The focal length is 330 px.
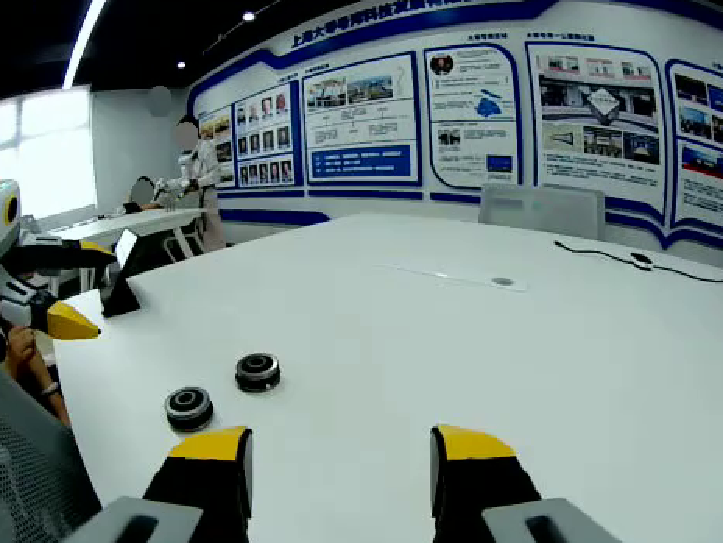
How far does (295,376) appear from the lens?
304 millimetres

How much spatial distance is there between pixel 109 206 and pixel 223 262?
12.622 feet

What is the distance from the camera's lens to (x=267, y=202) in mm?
3445

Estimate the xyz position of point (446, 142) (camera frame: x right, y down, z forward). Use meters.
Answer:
(0.616, -0.918, 2.187)

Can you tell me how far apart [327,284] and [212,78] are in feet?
13.81

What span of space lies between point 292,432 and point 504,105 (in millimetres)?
2278

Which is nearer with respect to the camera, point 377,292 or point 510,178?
point 377,292

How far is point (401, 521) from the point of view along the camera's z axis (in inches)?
6.06

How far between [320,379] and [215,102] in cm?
428.9

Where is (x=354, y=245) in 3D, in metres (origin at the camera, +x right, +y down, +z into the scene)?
(-0.017, -0.063, 0.812)

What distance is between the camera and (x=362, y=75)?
2.36 meters

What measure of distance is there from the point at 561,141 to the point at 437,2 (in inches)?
53.15

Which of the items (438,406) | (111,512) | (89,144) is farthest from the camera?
(89,144)

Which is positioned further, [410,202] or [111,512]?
[410,202]

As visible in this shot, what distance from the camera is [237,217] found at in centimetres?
383.1

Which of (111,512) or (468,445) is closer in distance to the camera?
(111,512)

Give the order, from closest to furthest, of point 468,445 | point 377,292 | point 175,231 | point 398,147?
point 468,445
point 377,292
point 175,231
point 398,147

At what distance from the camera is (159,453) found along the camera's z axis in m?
0.19

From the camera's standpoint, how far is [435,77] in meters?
2.05

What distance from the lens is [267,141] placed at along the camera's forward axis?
10.440 ft

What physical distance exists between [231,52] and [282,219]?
2.20m

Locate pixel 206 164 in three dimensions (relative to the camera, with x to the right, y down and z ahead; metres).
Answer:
(-1.229, -0.862, 2.336)

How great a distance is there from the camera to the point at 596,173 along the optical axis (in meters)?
1.65
